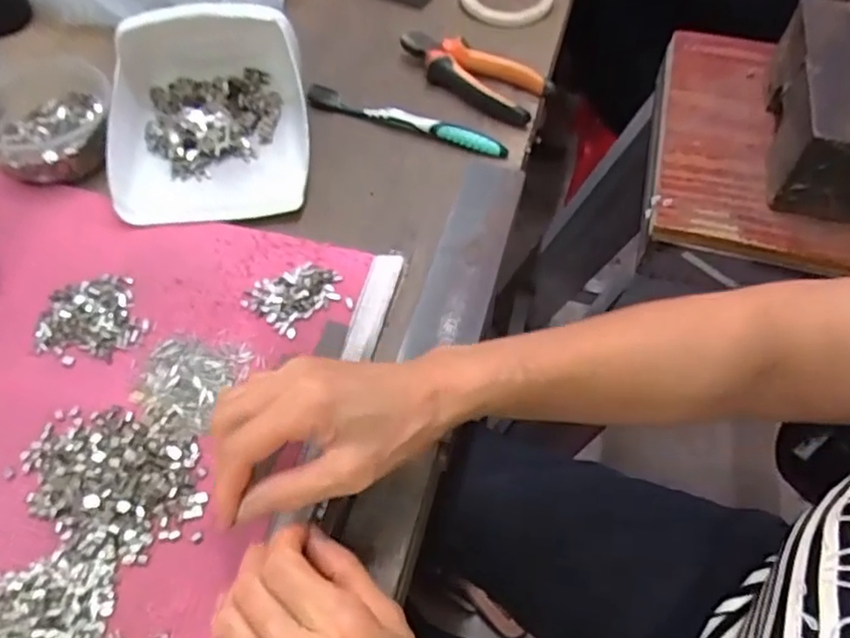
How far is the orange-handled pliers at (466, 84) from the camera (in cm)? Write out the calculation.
Edges: (411, 31), (543, 96)
Actual size across the line of sight ≈ 13.5 cm
Size in the image = sqrt((543 - 411)^2 + (96 - 31)^2) = 147 px
Focal length ≈ 660 px
Depth = focal length * actual size / size in the image = 660 * 13.5 / 147 = 60.6 cm
